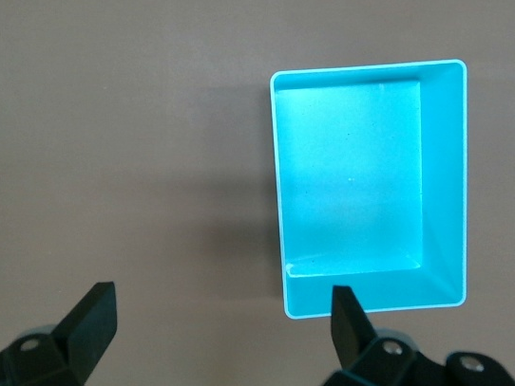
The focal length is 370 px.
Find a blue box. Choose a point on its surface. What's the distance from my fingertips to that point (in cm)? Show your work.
Where the fingertips would meet: at (227, 294), depth ≈ 16.4 cm
Blue box: at (370, 137), depth ≈ 55.1 cm
Forward = object depth - fingertip depth = 55.1 - 16.4 = 38.7 cm
Right of the fingertips ≈ 18.9 cm
Down from the fingertips ≈ -9.4 cm
Total distance = √(forward² + right² + down²) = √(38.7² + 18.9² + (-9.4)²) = 44.1 cm
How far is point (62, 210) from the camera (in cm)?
55.9
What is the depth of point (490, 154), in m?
0.556
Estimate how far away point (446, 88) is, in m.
0.490
